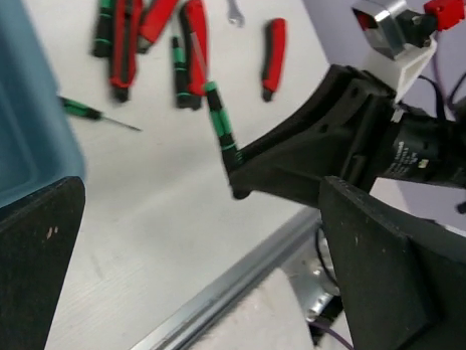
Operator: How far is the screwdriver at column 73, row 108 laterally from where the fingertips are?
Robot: Left by 13.3 cm.
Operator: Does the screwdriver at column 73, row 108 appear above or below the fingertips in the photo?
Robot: Above.
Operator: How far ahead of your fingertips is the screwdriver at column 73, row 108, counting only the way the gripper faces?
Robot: 18.6 cm.
